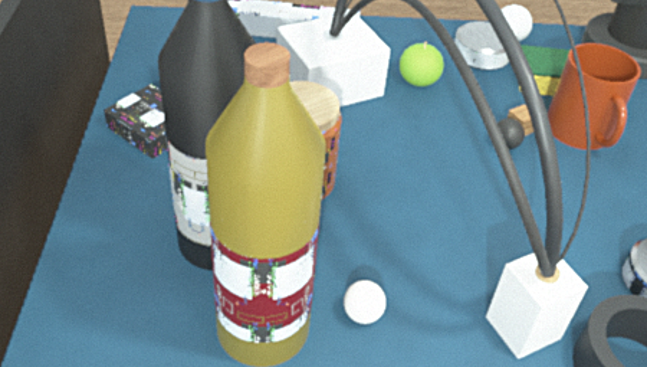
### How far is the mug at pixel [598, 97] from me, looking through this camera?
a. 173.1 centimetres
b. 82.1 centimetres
b. 82.1 centimetres

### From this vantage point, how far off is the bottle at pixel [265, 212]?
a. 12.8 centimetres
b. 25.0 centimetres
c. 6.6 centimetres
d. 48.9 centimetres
d. 48.9 centimetres

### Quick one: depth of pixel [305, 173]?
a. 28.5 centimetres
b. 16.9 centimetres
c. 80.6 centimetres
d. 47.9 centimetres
d. 47.9 centimetres

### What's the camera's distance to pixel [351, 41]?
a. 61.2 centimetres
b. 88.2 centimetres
b. 88.2 centimetres

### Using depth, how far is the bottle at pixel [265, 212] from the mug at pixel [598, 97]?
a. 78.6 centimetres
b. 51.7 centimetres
b. 51.7 centimetres

